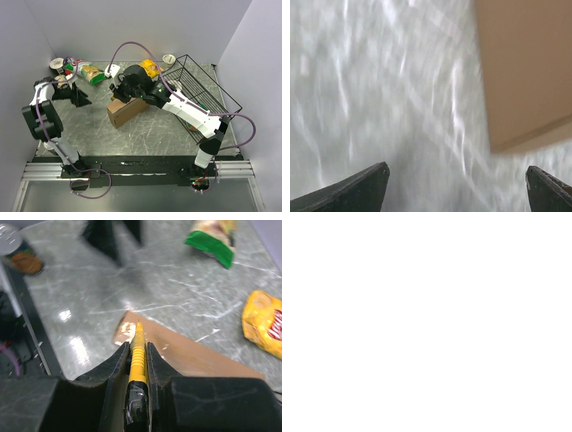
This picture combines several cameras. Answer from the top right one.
How far to the side of the end effector does the brown box at (552, 64) lie? [centimetres] Digits only. Positive means left. -8.7
Going 7 centimeters along the direction the fingers point: short of the brown box at (552, 64) still? Reply YES or NO. YES
